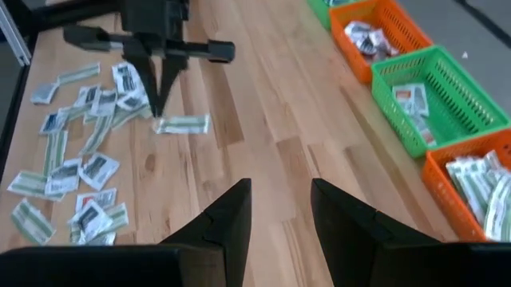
<question>which way must the green basket at 467,115 travel sideways to end up centred in the photo?</question>
<answer>left</answer>
<question>right or left: where does the white packet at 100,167 have to go to get to the green basket at 467,115?</question>
<answer>right</answer>
<question>The green basket at 467,115 won't move. To reach it, does the white packet go up or down in the image?</question>
<answer>up</answer>
